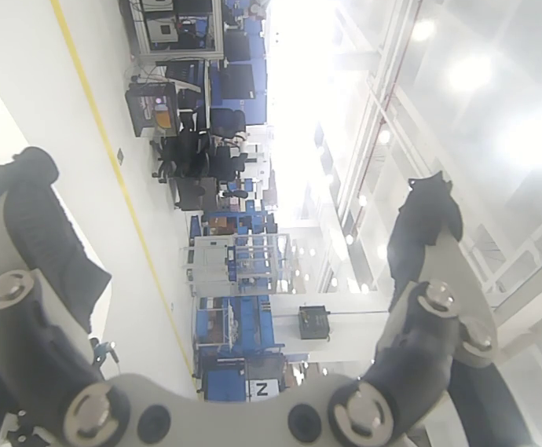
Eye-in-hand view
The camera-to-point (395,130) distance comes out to 6.36m.
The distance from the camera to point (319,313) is 7.13m.
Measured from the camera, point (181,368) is 5.51m away.
